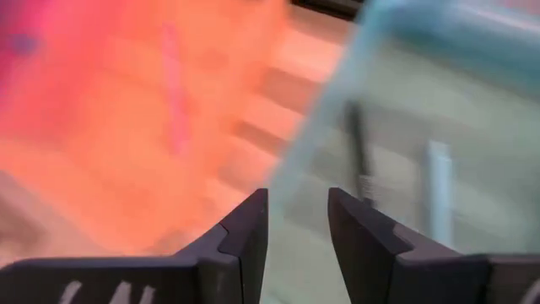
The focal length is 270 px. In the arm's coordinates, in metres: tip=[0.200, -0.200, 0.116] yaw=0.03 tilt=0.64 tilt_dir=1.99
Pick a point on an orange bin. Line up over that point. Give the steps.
Orange bin: at (124, 95)
Where the gripper would land: (328, 208)
Offset right in the picture ~ -0.212 m
Offset up in the picture ~ 0.119 m
Picture right, in the arm's axes = (cos(yaw), sin(yaw)) = (cos(0.03), sin(0.03)) = (1.000, 0.030)
Picture up, in the arm's axes = (-sin(yaw), cos(yaw)) = (-0.030, 1.000)
Move = offset right * picture right + offset up * picture up = -0.212 * (1.000, 0.030) + 0.119 * (-0.030, 1.000) = (-0.216, 0.113) m
Target = tip + move = (0.200, -0.200) + (-0.216, 0.113) = (-0.016, -0.087) m
Length of the move = sqrt((-0.216)**2 + 0.113**2) = 0.244 m
Lined up before the move (within 0.02 m)? 0.244 >= 0.02, so no
